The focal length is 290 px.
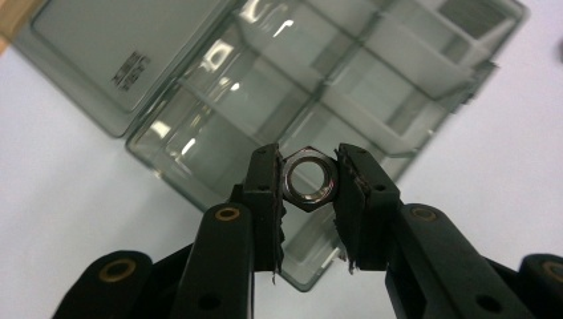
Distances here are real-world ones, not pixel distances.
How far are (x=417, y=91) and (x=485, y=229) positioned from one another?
0.103 m

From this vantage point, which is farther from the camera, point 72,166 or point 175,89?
point 72,166

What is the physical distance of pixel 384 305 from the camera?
0.623ft

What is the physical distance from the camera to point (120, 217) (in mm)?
195

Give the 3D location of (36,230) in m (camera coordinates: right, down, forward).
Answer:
(-0.168, 0.049, 0.196)

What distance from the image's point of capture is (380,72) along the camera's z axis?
19.2 cm

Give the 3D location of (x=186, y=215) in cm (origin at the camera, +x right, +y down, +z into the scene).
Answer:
(-6.3, 3.9, 19.5)

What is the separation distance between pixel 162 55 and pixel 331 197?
0.480 ft

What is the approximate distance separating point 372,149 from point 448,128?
5.2 centimetres

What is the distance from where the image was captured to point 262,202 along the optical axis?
71 millimetres

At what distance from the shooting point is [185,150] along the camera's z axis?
0.194 metres

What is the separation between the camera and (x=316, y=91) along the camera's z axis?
7.58 inches

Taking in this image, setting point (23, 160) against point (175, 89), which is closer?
point (175, 89)

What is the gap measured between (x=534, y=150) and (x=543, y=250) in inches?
2.61

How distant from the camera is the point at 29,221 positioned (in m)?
0.196

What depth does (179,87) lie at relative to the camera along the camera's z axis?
177 mm

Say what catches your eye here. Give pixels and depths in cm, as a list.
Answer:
- steel hex nut (306, 178): 19.2 cm
- box (279, 100): 19.4 cm
